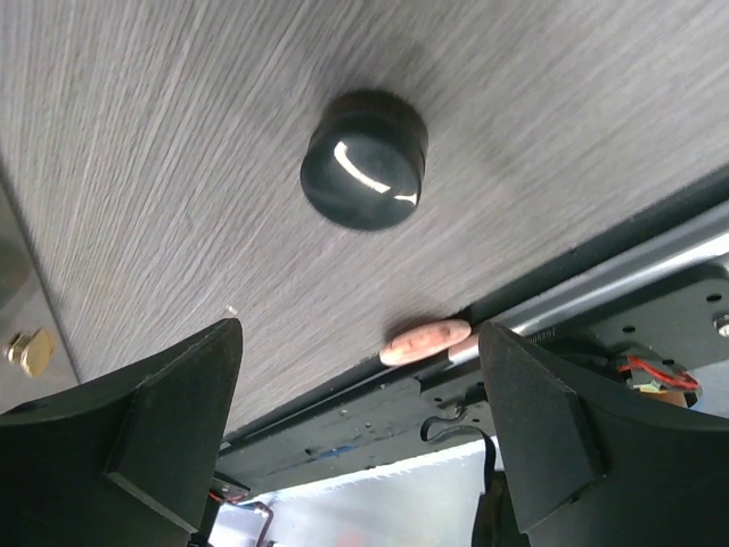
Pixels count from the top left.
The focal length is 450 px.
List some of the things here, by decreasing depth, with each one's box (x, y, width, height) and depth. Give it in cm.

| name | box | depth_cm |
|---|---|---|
| pink oval object | [379, 319, 93, 47] | 26.3 |
| black cylinder | [301, 90, 126, 141] | 15.5 |

